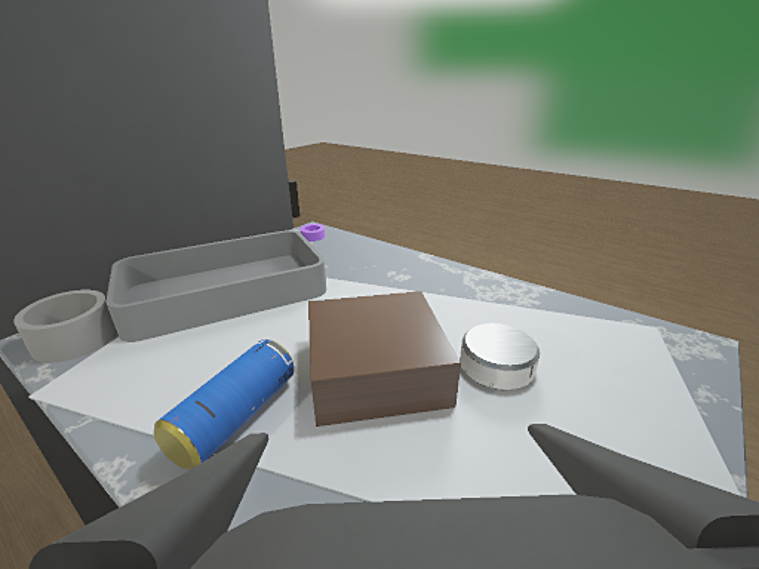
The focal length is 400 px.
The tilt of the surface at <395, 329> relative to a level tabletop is 0 deg.
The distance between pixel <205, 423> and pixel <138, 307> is 23.6 cm.
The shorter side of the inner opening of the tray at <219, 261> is 15.1 cm.
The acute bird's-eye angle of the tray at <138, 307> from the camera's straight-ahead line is 63 deg.
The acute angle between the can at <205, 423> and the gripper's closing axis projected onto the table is 61 deg.
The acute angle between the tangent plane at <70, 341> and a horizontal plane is 90 deg.
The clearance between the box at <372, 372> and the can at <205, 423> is 1.9 cm.
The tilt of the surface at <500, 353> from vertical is 90 deg.
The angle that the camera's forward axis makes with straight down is 62 deg.
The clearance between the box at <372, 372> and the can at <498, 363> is 2.6 cm.
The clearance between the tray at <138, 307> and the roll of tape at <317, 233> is 8.3 cm.
